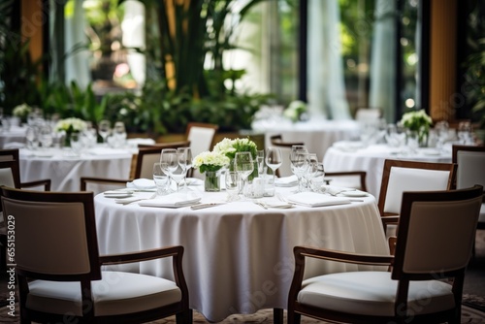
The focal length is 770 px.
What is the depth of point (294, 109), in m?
9.492
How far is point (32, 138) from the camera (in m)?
6.055
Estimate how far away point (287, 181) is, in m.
4.234
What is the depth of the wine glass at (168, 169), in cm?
377.5
